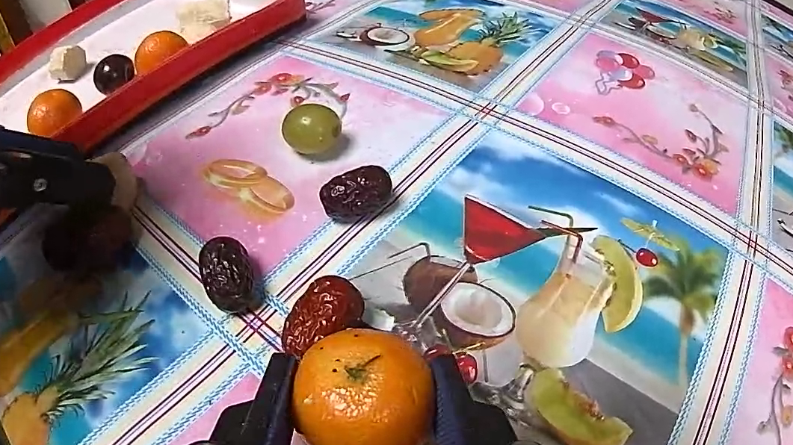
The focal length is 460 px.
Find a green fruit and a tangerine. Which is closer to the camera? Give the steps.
Green fruit: at (312, 127), depth ≈ 19.3 cm
Tangerine: at (158, 46), depth ≈ 23.4 cm
Comparison: 19.3 < 23.4
Closer to the camera: green fruit
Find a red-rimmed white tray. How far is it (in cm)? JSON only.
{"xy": [113, 22], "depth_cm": 35.3}
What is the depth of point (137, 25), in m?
0.335
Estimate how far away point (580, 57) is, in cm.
24.9
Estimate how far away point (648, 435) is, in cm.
11.4
